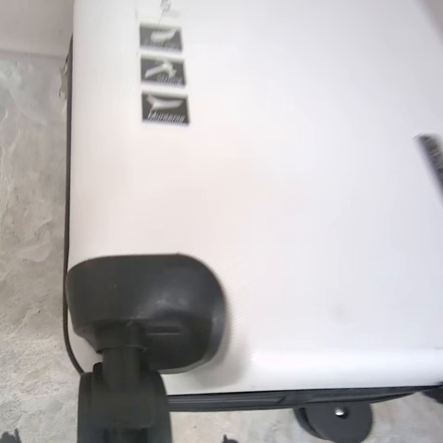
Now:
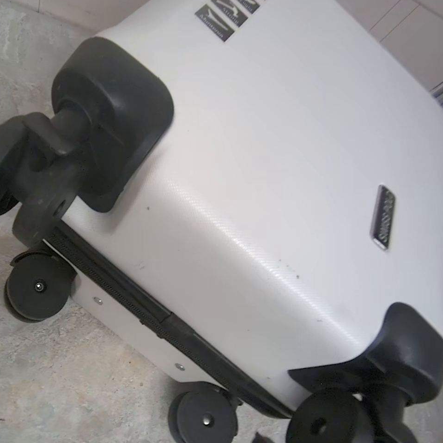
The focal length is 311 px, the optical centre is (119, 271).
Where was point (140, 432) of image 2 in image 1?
out of view
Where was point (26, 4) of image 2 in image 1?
hidden
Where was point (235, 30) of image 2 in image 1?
moved
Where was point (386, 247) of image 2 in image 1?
moved
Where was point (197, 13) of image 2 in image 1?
moved
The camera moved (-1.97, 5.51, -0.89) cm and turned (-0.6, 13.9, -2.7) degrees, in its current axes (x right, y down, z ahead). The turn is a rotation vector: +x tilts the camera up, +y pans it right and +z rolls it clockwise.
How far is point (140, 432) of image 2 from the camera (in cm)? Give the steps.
Same point in image 1: out of view, so can't triangulate
Depth ≈ 31.9 cm
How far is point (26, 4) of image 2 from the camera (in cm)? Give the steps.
Same point in image 1: hidden, so can't triangulate
Depth ≈ 46.4 cm
